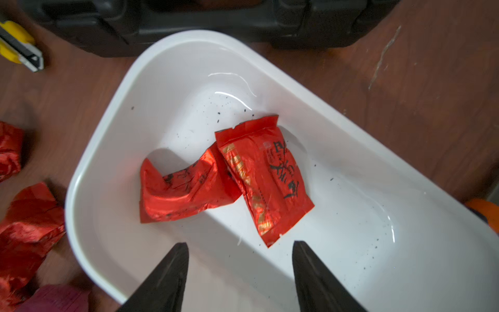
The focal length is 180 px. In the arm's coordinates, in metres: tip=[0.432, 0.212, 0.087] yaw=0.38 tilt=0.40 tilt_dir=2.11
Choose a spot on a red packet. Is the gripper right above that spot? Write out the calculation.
Red packet: pixel (252, 145)
Going straight down, the gripper lands at: (247, 205)
Gap right in the image ≈ 0.004 m
Gap up in the image ≈ 0.053 m
Image right, in the arm's axes = (cos(yaw), sin(yaw)) = (cos(0.38), sin(0.38)) = (0.929, 0.371)
Image up, in the arm's axes = (-sin(yaw), cos(yaw)) = (-0.371, 0.929)
Move = gap right · image right + gap up · image up = 0.004 · (0.929, 0.371) + 0.053 · (-0.371, 0.929) = (-0.016, 0.051) m
New position = tip + move = (0.432, 0.212) + (-0.016, 0.051) = (0.416, 0.263) m
Length of the move = √((-0.016)² + 0.051²) = 0.053 m
Lined up (within 0.02 m)? 0.053 ≥ 0.02, so no
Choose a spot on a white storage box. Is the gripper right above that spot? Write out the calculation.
White storage box: pixel (408, 249)
Going straight down, the gripper lands at: (247, 205)
Gap right in the image ≈ 0.141 m
Gap up in the image ≈ -0.032 m
Image right, in the arm's axes = (cos(yaw), sin(yaw)) = (cos(0.38), sin(0.38)) = (0.929, 0.371)
Image up, in the arm's axes = (-sin(yaw), cos(yaw)) = (-0.371, 0.929)
Move = gap right · image right + gap up · image up = 0.141 · (0.929, 0.371) + (-0.032) · (-0.371, 0.929) = (0.143, 0.023) m
New position = tip + move = (0.432, 0.212) + (0.143, 0.023) = (0.575, 0.235) m
Length of the move = √(0.143² + 0.023²) = 0.145 m
Lined up (within 0.02 m)? 0.145 ≥ 0.02, so no
